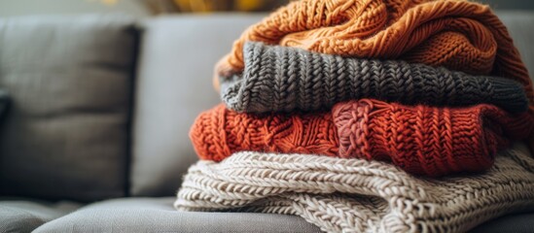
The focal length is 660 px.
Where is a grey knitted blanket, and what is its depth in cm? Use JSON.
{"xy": [354, 83], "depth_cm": 85.7}
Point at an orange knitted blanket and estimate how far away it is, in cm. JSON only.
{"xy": [368, 134], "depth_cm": 81.7}
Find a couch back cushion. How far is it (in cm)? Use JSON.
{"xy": [176, 92], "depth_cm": 124.6}
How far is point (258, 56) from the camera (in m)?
0.870
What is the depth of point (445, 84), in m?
0.868
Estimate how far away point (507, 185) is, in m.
0.861
